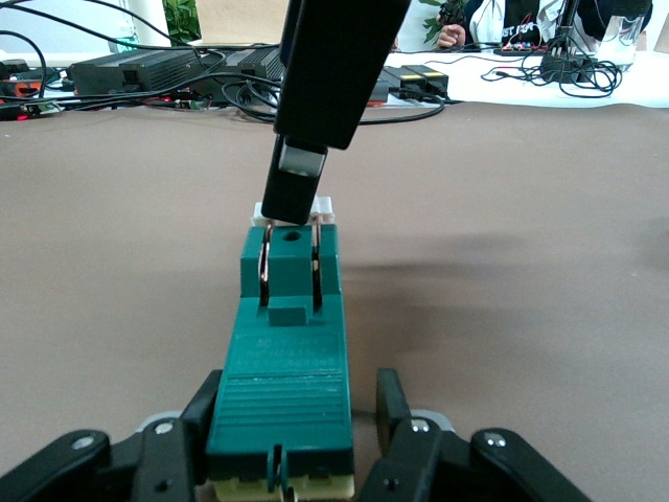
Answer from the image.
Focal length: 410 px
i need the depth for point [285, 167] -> Somewhere near 17.1 cm.
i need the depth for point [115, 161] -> Somewhere near 40.3 cm.
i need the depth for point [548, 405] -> Somewhere near 16.0 cm.
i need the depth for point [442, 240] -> Somewhere near 26.8 cm.
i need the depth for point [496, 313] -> Somewhere near 20.7 cm.
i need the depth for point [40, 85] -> Somewhere near 64.4 cm.
